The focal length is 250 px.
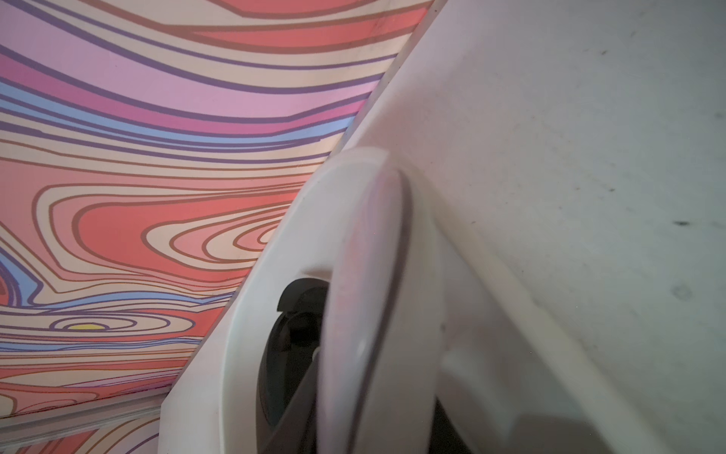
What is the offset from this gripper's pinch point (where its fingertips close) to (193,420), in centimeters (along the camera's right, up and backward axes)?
(-24.5, -21.3, -26.6)

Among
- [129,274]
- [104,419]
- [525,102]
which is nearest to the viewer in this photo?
[525,102]

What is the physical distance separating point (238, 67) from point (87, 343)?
0.424 m

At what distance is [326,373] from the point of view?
0.077 metres

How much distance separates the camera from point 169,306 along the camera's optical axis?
1.145ft

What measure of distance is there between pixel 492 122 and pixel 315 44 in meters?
0.141

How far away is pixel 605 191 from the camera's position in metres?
0.093

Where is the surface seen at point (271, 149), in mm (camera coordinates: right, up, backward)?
(-86, 65, -236)

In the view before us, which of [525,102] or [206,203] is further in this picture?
[206,203]

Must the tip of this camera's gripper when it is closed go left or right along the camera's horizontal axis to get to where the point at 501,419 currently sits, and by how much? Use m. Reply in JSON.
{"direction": "right", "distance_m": 0.057}

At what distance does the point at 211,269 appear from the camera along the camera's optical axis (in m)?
0.325

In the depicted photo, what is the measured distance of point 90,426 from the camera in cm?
45.4

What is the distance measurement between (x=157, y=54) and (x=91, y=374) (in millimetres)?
512

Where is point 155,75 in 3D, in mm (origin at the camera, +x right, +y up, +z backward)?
(-142, 94, -172)

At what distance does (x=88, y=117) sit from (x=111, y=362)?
412mm

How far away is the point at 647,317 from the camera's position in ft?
0.266

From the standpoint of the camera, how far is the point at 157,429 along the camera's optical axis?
0.507 meters

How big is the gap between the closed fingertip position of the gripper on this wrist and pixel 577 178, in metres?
0.107

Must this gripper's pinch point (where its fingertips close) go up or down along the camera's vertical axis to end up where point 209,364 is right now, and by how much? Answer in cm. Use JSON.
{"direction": "down", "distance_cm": 13.5}

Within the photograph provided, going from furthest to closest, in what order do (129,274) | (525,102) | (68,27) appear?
1. (129,274)
2. (68,27)
3. (525,102)

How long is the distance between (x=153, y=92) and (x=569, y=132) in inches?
9.83

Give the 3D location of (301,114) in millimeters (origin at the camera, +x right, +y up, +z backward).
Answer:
(-55, 89, -222)

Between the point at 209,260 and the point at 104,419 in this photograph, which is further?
the point at 104,419

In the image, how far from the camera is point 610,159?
93 mm

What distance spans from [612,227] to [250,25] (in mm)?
222

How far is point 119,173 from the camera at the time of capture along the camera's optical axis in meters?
0.208

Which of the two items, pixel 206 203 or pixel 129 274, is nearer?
pixel 206 203
